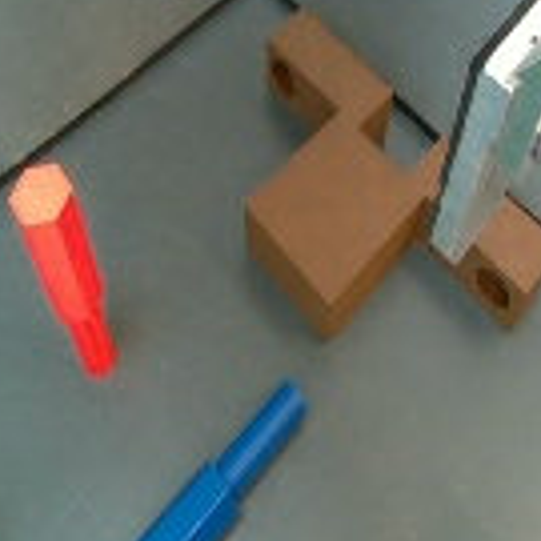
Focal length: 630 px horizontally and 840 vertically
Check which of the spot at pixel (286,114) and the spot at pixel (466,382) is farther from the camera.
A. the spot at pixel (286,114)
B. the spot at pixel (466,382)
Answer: A
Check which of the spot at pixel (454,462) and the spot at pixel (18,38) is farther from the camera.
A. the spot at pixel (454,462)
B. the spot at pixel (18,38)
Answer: B
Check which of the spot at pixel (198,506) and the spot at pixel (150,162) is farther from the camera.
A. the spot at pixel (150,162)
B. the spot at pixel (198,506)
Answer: A
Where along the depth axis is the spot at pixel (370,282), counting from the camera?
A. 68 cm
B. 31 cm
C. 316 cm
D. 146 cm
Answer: B
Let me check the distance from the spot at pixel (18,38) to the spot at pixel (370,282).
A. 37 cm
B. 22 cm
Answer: B
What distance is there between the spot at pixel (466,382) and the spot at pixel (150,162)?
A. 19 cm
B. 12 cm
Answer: A
